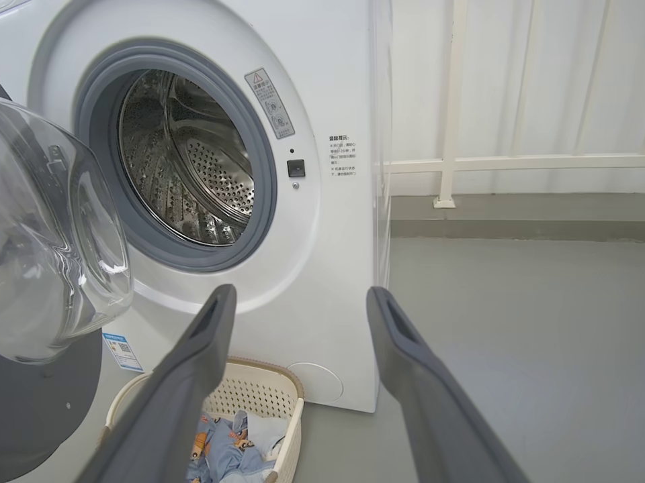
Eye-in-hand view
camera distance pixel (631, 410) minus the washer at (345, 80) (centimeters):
23.5
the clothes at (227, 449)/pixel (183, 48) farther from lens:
clothes at (227, 449)
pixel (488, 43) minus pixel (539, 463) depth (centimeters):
46.9
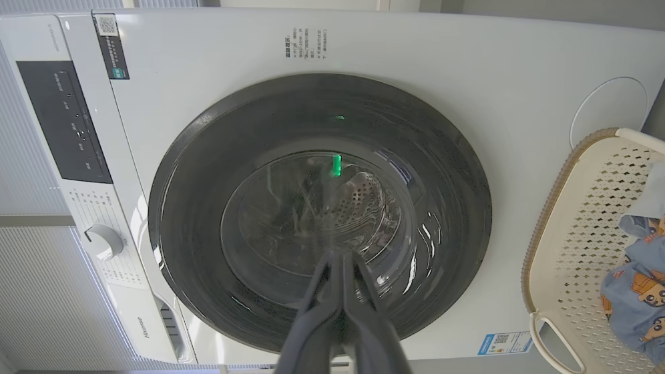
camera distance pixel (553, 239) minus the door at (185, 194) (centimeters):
6.6
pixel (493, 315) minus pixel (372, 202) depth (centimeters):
8.3
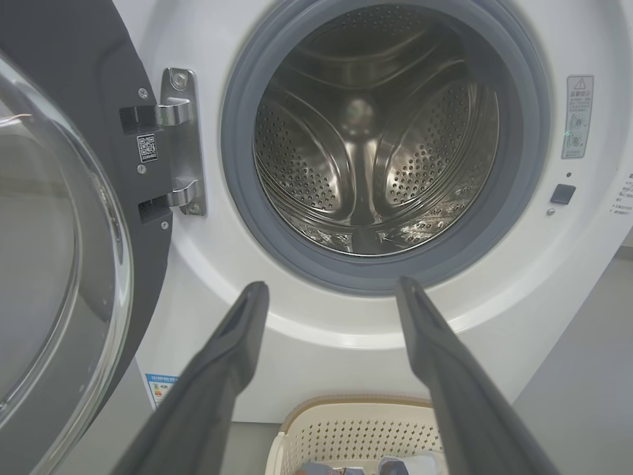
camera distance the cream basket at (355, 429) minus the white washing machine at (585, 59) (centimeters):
21.8
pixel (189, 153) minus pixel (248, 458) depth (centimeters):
-19.4
